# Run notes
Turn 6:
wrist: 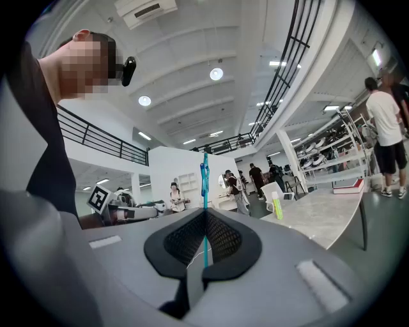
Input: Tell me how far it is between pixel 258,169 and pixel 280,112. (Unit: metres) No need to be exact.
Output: 2.4 m
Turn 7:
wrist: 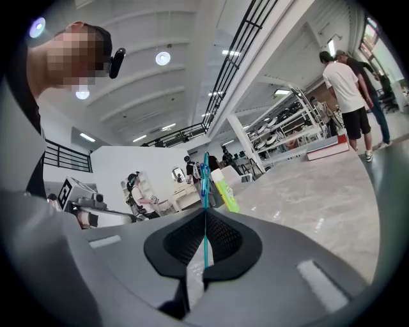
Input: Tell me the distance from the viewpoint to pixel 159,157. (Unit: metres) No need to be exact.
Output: 3.3 m
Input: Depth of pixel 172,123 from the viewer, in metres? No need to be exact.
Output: 7.6 m
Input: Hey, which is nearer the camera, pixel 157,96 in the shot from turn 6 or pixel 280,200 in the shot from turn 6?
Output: Pixel 280,200 in the shot from turn 6
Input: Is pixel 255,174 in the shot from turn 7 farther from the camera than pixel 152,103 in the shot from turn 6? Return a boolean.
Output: False
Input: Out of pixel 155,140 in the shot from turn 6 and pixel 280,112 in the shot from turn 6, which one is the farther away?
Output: Pixel 155,140 in the shot from turn 6
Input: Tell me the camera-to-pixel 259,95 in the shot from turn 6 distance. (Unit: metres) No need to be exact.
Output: 5.1 m
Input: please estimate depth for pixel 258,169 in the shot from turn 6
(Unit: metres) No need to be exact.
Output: 3.9 m
